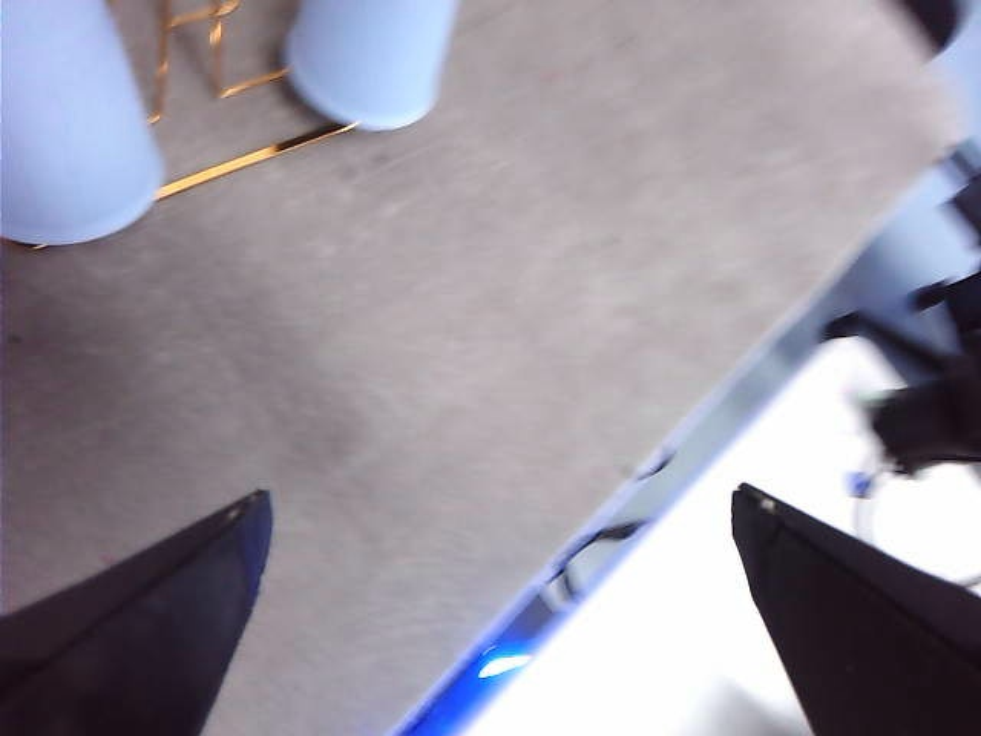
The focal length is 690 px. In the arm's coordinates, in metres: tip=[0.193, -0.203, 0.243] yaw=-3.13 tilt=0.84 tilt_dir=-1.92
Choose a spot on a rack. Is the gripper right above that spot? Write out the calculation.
Rack: at (262, 154)
Going straight down, the gripper lands at: (320, 612)
Gap right in the image: about -0.059 m
Gap up in the image: about 0.244 m
Image right, in the arm's axes = (cos(yaw), sin(yaw)) = (cos(-3.13), sin(-3.13)) = (-1.000, -0.012)
Image up, in the arm's axes = (-sin(yaw), cos(yaw)) = (0.012, -1.000)
Move = gap right * image right + gap up * image up = -0.059 * (-1.000, -0.012) + 0.244 * (0.012, -1.000) = (0.062, -0.243) m
Goal = tip + move = (0.193, -0.203) + (0.062, -0.243) = (0.255, -0.446) m
Length of the move = sqrt(0.062^2 + (-0.243)^2) = 0.251 m
Lined up (within 0.02 m)? 0.251 >= 0.02, so no
